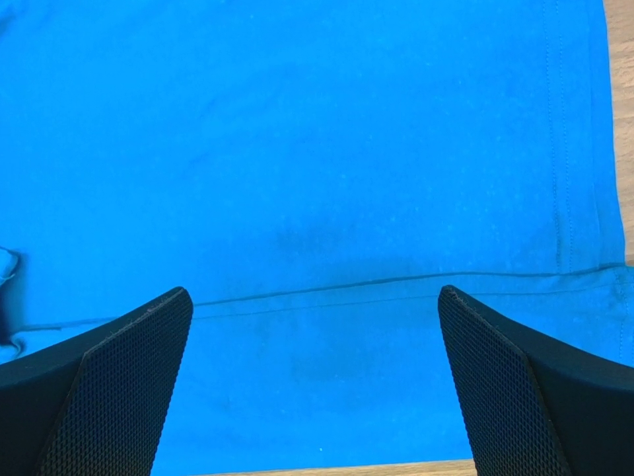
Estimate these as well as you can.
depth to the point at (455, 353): 13.2 cm.
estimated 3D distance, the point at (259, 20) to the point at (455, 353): 21.3 cm.
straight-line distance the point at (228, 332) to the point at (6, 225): 16.4 cm.
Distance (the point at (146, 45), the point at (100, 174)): 8.4 cm.
